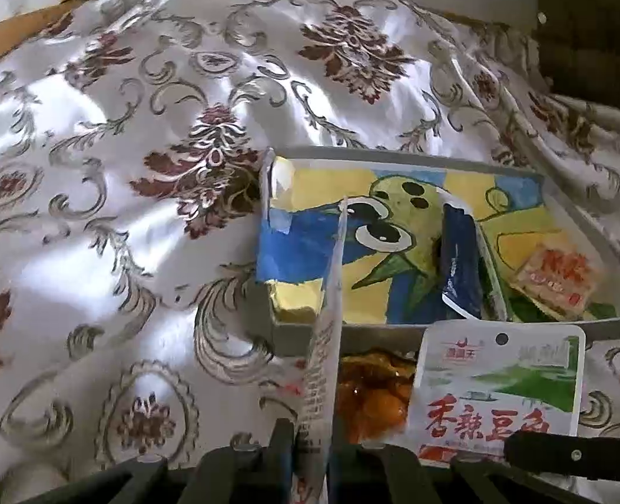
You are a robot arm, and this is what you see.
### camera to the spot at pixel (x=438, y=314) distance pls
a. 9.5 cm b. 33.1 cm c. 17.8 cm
b

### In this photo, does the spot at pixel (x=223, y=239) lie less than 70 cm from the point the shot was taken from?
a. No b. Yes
b

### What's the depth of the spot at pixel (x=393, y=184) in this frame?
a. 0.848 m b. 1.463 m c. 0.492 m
c

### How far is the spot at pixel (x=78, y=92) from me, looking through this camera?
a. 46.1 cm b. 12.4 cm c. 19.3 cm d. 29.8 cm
a

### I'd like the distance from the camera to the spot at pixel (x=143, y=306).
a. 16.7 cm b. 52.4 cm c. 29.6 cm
c

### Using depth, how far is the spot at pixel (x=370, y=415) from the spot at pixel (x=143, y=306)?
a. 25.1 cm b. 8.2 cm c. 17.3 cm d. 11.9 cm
c

